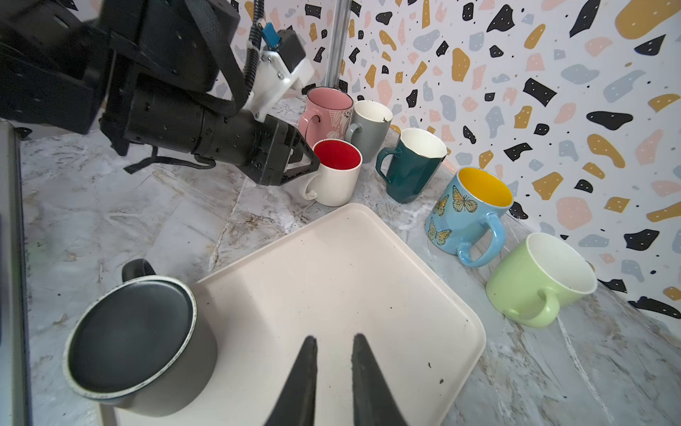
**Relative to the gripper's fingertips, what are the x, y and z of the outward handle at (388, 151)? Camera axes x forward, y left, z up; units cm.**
(30.2, -9.0, 14.2)

